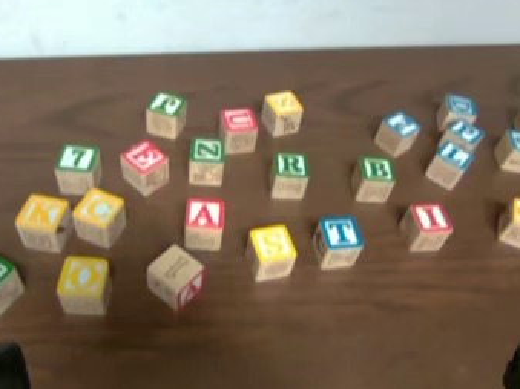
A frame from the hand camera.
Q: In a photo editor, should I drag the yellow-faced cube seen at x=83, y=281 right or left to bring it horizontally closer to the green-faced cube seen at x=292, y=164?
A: right
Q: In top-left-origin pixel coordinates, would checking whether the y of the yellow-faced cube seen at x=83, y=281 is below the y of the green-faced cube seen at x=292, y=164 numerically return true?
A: no
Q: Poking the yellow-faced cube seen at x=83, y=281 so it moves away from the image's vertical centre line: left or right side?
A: right
